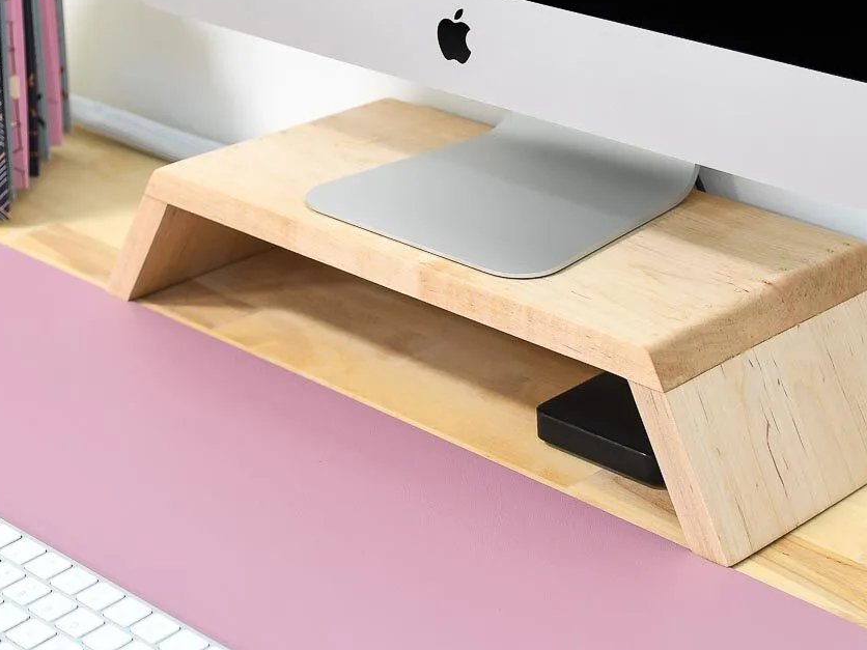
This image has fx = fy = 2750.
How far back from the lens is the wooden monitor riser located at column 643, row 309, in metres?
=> 1.211 metres
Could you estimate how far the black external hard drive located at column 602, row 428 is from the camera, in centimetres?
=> 126.1 centimetres
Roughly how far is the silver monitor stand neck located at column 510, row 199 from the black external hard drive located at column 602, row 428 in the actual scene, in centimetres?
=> 12.7 centimetres
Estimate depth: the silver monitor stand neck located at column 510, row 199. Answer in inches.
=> 52.1 inches
